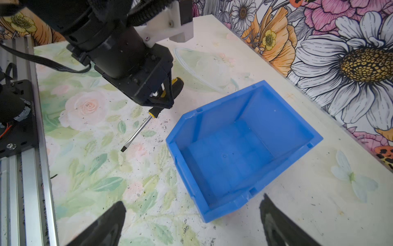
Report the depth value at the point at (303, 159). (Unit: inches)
Estimated at 13.7 in.

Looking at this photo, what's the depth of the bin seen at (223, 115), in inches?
Approximately 11.9 in.

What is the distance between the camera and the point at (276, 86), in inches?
Roughly 18.4 in.

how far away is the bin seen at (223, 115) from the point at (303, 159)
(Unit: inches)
Around 9.5 in.

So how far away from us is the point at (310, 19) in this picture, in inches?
About 16.1 in.

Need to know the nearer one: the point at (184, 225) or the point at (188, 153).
The nearer one is the point at (184, 225).

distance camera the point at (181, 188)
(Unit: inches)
I'd estimate 11.2 in.

